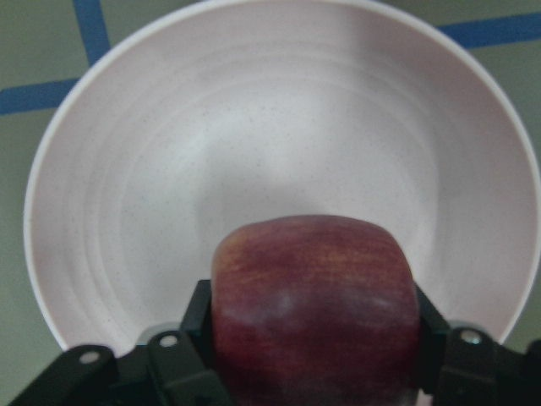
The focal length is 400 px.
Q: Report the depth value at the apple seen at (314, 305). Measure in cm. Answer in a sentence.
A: The camera sees the apple seen at (314, 305) at a depth of 11.3cm.
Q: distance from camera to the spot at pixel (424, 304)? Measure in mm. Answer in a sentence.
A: In camera coordinates, the spot at pixel (424, 304) has a depth of 127mm.
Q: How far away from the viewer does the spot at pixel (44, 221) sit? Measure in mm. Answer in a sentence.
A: The estimated depth of the spot at pixel (44, 221) from the camera is 145mm.
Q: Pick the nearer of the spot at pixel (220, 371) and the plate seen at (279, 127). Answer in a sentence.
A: In this photo, of the spot at pixel (220, 371) and the plate seen at (279, 127), the one closer to the camera is the spot at pixel (220, 371).
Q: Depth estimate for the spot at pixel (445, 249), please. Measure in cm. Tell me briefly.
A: The spot at pixel (445, 249) sits 17.3cm from the camera.
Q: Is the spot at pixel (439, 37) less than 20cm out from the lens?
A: yep
